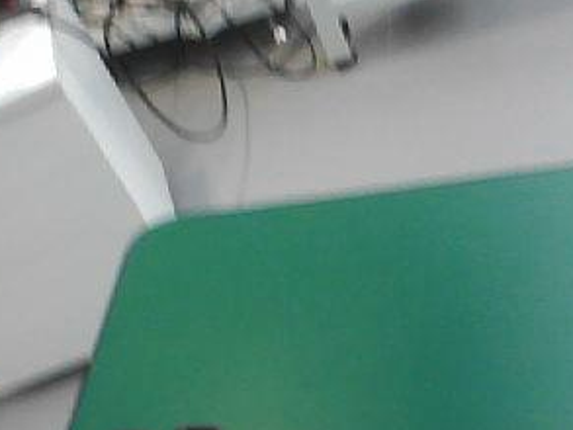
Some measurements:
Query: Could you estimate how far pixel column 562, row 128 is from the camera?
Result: Roughly 165 cm.
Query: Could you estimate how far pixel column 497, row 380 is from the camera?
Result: Roughly 50 cm.
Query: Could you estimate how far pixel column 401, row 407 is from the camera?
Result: Roughly 50 cm.
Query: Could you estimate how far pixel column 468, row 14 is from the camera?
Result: Roughly 192 cm.
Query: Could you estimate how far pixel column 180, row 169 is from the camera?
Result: Roughly 187 cm.
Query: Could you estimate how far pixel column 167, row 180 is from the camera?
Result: Roughly 185 cm.
